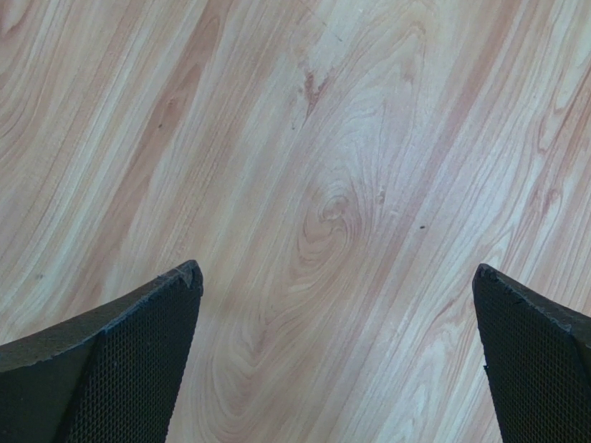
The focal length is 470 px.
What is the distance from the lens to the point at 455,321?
248 millimetres

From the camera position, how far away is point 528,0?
248 mm

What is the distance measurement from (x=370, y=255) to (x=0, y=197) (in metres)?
0.192

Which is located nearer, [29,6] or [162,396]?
[162,396]

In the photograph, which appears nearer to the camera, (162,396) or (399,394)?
(162,396)

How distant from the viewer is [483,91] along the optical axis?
0.248 meters

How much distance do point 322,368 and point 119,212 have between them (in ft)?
0.439

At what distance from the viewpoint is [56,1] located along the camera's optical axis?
0.249 metres

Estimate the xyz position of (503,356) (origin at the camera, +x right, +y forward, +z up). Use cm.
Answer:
(5.3, 11.5, -3.5)

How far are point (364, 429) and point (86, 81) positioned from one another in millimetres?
234

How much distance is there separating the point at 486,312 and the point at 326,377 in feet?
0.450

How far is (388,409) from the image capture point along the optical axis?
0.248 m

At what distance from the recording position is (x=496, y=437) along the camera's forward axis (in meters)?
0.247

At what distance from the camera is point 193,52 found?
249mm

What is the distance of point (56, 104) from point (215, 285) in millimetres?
124

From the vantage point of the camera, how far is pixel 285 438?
24.8 cm

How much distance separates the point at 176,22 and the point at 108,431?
21.5 centimetres

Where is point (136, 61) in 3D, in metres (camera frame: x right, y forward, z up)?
(-0.082, 0.249, 0.083)

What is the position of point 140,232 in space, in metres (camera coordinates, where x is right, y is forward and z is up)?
(-0.080, 0.249, -0.006)

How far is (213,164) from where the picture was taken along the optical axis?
0.249 m
